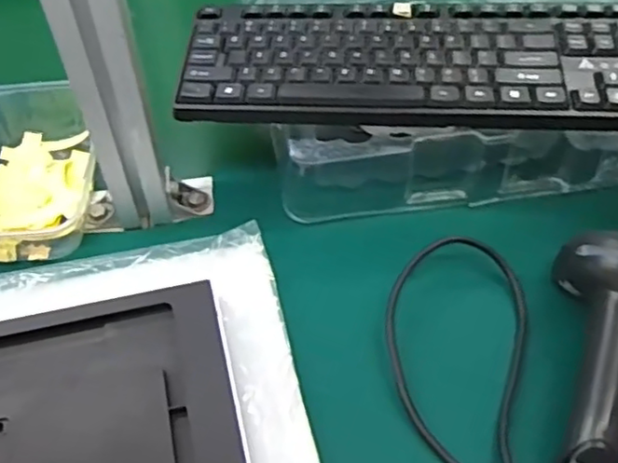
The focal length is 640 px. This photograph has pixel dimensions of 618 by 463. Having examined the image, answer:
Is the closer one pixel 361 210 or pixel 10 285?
pixel 10 285

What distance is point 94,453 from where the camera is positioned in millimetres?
348

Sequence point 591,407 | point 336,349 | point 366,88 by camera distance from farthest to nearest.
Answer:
1. point 366,88
2. point 336,349
3. point 591,407

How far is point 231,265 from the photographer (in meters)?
0.446

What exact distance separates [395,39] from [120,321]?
0.286 meters

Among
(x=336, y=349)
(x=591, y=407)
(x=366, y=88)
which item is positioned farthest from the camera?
(x=366, y=88)

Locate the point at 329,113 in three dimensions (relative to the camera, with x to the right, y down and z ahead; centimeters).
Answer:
(1.2, -8.4, 47.2)

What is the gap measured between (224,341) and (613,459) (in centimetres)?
22.5

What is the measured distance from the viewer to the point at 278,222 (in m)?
0.486

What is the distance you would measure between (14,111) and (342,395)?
37.0 centimetres

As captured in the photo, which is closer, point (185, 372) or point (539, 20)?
point (185, 372)

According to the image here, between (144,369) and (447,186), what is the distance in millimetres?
265

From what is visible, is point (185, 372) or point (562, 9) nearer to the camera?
point (185, 372)

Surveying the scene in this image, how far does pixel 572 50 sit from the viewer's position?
1.586 ft

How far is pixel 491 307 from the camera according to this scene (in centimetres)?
45.2

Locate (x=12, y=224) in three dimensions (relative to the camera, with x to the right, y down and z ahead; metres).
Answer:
(-0.228, -0.005, 0.467)

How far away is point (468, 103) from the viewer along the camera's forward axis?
0.460 m

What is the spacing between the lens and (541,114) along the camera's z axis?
1.503ft

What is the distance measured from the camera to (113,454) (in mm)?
348

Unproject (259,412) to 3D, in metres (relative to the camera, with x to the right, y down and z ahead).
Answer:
(-0.032, 0.113, 0.393)

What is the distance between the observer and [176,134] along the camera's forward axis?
867 mm

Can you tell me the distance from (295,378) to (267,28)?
271 mm

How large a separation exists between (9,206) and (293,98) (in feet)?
0.777
